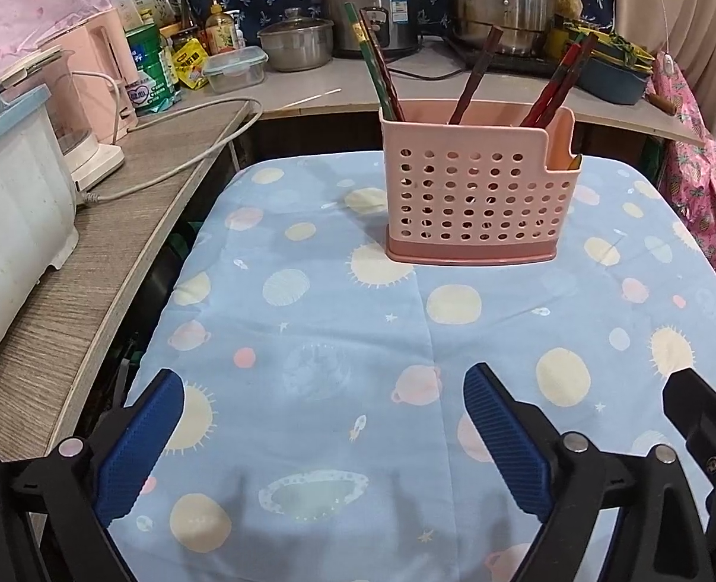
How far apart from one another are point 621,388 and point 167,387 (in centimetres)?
32.7

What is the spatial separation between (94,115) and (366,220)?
0.50m

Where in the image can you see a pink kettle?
[107, 75]

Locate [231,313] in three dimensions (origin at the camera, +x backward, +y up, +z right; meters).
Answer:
(-0.331, -0.022, -0.119)

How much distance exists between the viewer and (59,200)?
259 millimetres

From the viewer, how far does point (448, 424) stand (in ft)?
0.82

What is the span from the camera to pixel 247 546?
19.7cm

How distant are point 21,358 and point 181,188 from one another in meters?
0.26

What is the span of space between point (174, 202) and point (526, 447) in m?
0.39

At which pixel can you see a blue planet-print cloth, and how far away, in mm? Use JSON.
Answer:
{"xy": [350, 330], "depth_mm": 312}

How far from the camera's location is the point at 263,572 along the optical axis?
0.605 feet

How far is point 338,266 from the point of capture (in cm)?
36.4

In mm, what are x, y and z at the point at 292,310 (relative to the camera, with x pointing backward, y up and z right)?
(-330, -18, -59)

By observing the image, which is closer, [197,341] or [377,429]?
[377,429]

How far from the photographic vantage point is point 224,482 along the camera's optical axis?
228mm

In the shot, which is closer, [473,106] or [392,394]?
[392,394]

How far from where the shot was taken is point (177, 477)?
0.23 meters

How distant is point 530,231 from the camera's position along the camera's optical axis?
325mm

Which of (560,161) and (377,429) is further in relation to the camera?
(560,161)

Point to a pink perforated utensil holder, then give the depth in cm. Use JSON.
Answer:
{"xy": [479, 194], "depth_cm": 29.5}
